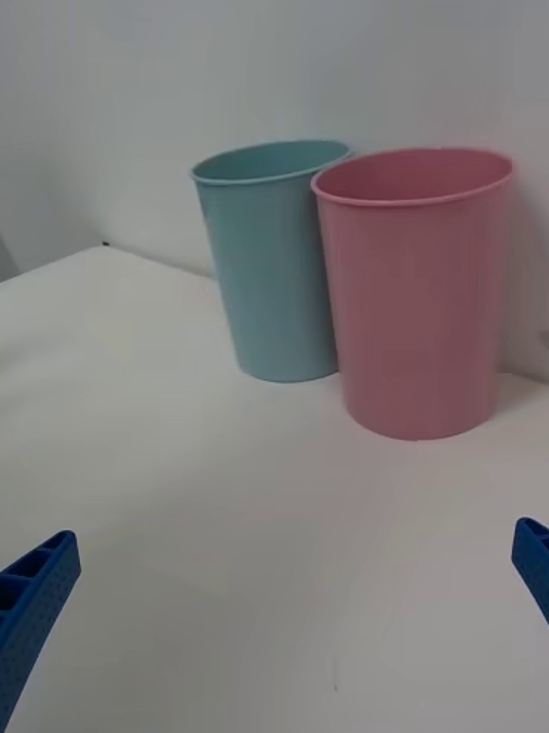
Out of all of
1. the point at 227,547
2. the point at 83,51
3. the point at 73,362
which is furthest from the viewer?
the point at 83,51

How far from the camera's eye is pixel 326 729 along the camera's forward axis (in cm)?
32.2

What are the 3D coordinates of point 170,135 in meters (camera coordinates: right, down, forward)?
(-0.147, -0.328, 0.836)

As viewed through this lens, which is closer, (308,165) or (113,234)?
(308,165)

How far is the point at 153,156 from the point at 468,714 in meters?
0.828

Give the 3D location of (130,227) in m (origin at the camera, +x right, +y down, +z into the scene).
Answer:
(-0.254, -0.247, 1.046)

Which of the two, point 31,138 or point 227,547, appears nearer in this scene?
point 227,547

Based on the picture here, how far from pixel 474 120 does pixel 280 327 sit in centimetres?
26.1

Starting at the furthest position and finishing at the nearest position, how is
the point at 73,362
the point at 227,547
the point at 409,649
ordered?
the point at 73,362
the point at 227,547
the point at 409,649

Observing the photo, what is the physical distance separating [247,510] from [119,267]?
26.28 inches

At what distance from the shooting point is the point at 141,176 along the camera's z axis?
3.097ft

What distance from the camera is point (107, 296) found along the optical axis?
91.9 cm

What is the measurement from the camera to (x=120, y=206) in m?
1.038

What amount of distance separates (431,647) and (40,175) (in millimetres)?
1195

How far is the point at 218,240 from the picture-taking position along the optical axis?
1.891 feet

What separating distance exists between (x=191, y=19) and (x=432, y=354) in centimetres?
51.7

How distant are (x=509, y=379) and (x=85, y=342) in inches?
21.24

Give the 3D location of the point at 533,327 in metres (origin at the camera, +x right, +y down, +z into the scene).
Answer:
(0.250, -0.037, 0.553)

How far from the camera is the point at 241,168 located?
65.2 centimetres

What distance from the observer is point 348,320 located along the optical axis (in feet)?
1.633

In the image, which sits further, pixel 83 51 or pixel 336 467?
pixel 83 51

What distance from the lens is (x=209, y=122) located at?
762 mm

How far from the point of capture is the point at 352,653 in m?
0.359
